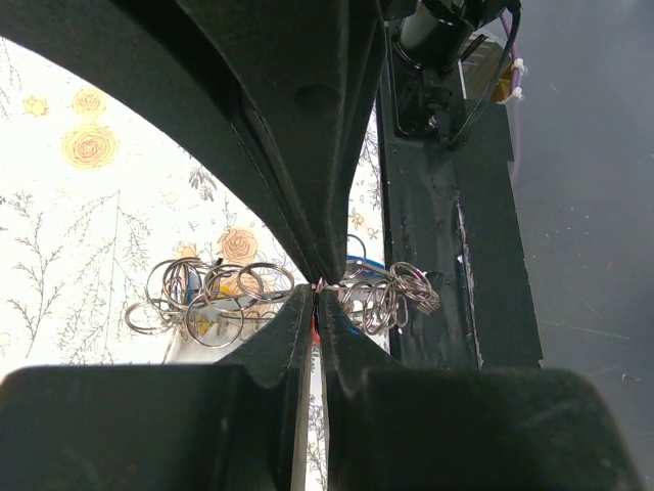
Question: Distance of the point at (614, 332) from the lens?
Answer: 0.334 m

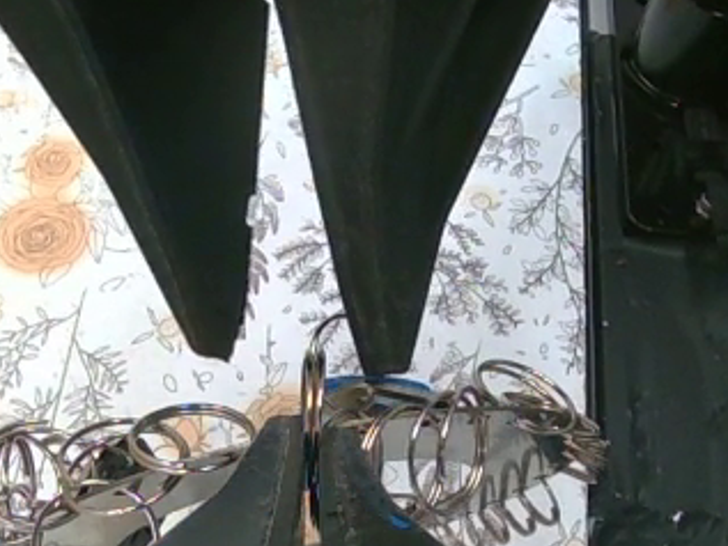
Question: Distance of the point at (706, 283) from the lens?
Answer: 0.388 m

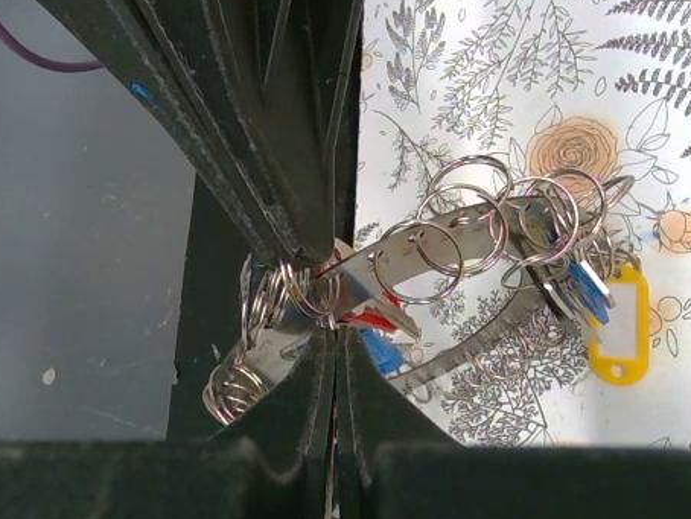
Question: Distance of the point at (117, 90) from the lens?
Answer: 0.480 m

